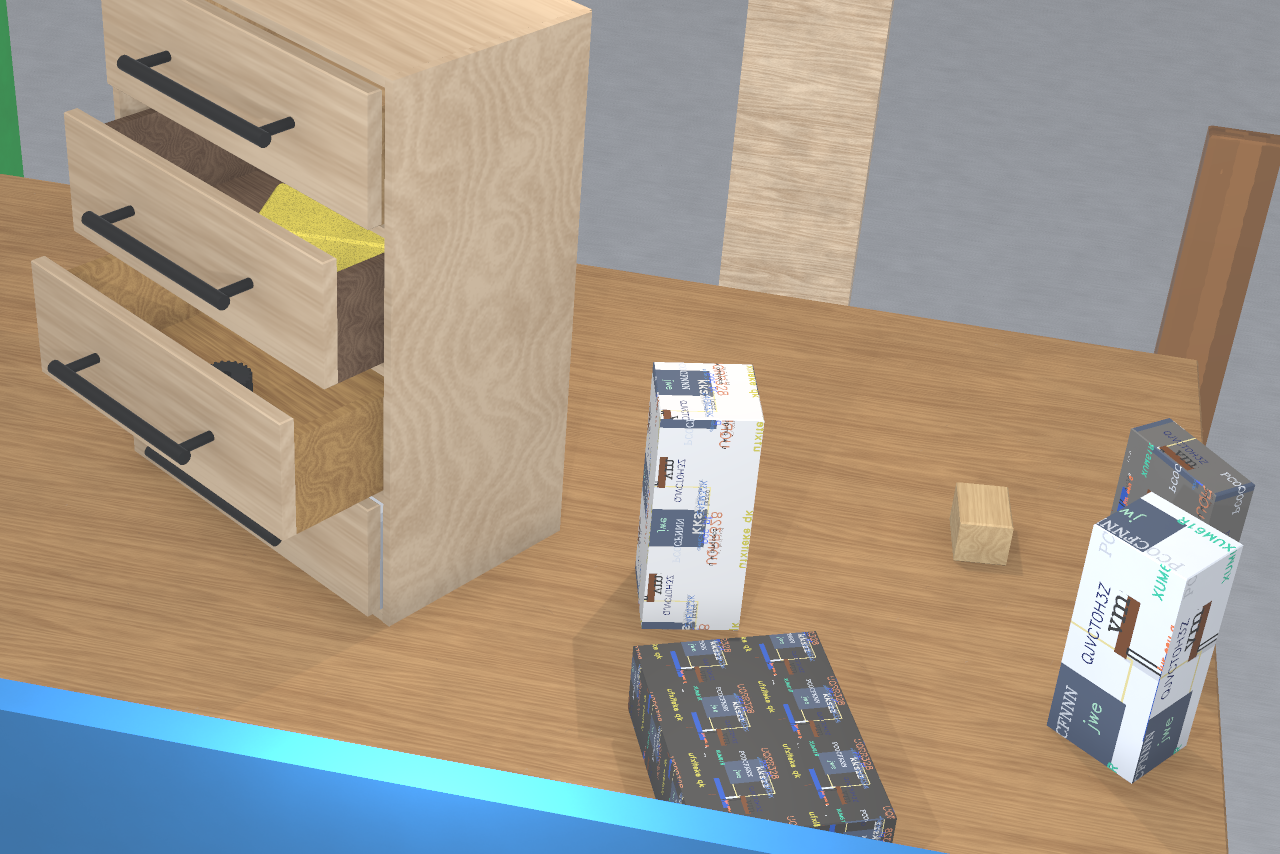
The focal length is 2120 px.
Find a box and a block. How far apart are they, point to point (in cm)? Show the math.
Box: at (698, 495), depth: about 152.9 cm
Block: at (981, 523), depth: about 167.3 cm
Offset in the image plane: about 22.9 cm
Depth offset = 167.3 - 152.9 = 14.4 cm
Total distance = sqrt(offset in the image plane^2 + depth offset^2) = sqrt(22.9^2 + 14.4^2) = 27.1 cm
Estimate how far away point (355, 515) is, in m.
1.530
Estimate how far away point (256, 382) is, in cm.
162.3
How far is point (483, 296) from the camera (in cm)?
149.2
